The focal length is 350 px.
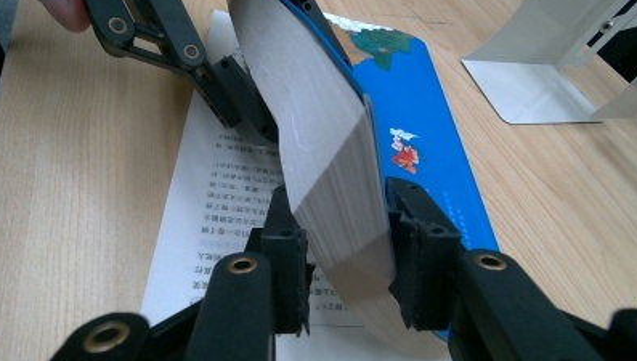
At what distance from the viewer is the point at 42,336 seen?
13.6 cm

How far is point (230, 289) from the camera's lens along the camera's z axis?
0.062m

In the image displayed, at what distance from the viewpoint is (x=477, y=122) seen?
29.1cm

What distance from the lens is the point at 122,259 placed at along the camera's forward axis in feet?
0.523

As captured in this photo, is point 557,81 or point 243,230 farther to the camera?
point 557,81

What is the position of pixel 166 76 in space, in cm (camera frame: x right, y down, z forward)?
(-10.2, -7.0, 23.2)

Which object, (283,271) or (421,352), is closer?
(283,271)

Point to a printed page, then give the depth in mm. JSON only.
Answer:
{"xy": [219, 188], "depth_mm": 193}

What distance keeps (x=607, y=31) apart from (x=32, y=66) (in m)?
0.481

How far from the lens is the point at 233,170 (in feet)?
0.663

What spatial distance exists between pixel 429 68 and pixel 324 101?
213mm

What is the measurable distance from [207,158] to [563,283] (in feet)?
0.759

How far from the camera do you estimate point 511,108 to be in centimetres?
31.5

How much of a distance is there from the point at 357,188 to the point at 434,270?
2.5 centimetres

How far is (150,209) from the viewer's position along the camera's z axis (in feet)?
0.579

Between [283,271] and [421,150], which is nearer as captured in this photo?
[283,271]

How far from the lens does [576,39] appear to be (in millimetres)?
359

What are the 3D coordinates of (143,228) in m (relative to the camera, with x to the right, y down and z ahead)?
(-0.086, 0.024, 0.170)
